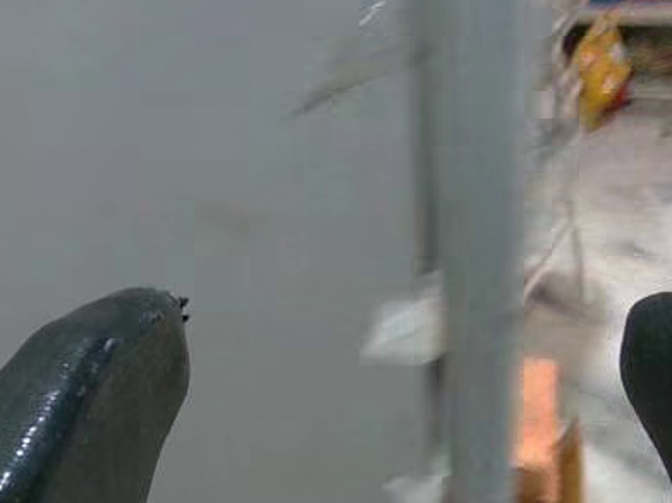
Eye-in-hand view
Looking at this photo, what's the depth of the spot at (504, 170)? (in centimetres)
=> It's roughly 28.4 centimetres from the lens.
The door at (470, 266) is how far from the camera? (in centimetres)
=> The depth is 30.9 centimetres.
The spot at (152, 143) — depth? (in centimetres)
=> 30.1 centimetres.
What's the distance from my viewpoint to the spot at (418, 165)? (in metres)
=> Its depth is about 0.282 metres.
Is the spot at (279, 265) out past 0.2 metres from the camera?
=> yep
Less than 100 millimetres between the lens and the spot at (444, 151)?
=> nope
